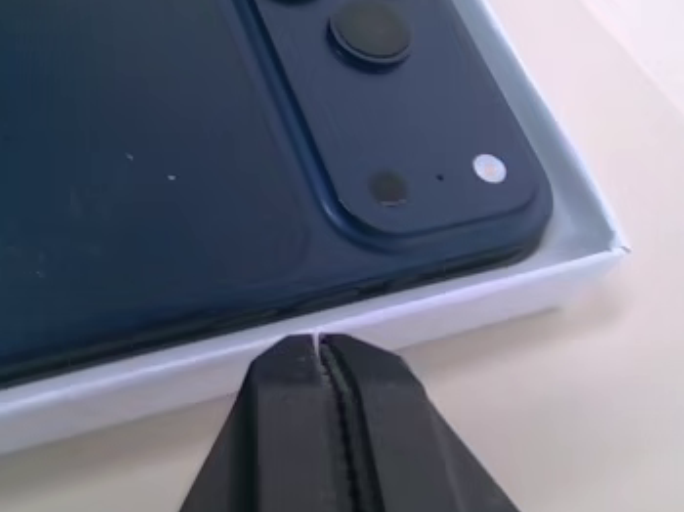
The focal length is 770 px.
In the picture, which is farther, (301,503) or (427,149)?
(427,149)

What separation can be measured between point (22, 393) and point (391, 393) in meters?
0.064

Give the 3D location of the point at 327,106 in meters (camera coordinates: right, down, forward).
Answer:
(-0.003, -0.028, 0.149)

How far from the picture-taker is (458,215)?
0.150 meters

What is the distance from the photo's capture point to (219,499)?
0.066 meters

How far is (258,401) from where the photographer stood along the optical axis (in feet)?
0.245

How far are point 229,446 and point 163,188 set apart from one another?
7.2 centimetres

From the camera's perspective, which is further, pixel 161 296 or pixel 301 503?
pixel 161 296

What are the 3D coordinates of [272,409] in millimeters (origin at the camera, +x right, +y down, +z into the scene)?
(-7, 15, 74)

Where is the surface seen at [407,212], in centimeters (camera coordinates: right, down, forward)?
(1.2, -0.8, 14.7)

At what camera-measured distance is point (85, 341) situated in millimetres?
115

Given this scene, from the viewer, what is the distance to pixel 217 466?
0.070 m

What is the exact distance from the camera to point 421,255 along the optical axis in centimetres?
14.5

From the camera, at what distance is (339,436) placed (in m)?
0.073

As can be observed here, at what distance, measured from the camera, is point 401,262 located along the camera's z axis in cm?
14.3

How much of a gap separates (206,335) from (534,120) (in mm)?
93

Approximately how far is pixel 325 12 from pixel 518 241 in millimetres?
60

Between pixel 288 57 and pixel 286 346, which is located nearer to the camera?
pixel 286 346

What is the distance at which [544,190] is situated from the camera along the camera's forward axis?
6.44 inches

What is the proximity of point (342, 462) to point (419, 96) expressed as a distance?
0.339 ft
